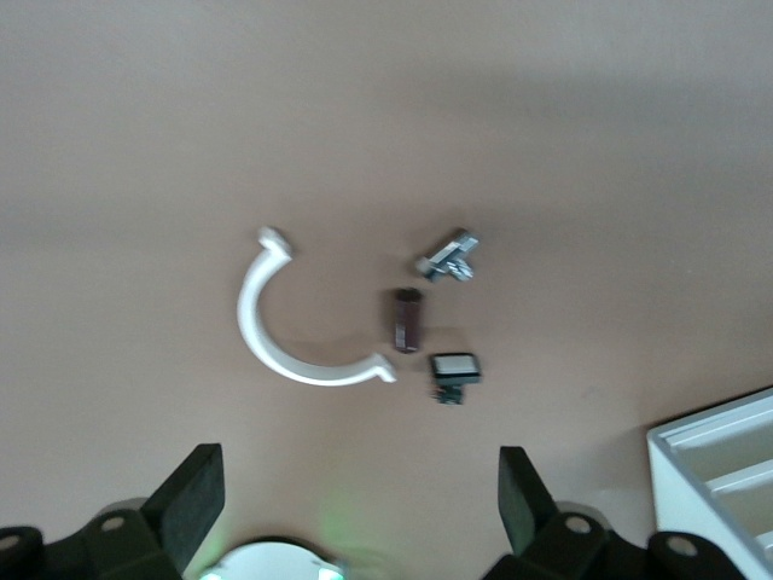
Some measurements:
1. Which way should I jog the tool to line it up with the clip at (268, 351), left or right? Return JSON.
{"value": "left"}
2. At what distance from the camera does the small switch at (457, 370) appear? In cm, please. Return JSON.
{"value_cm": 49.5}
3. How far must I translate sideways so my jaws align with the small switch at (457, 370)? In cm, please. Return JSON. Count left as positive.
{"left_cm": -8.0}
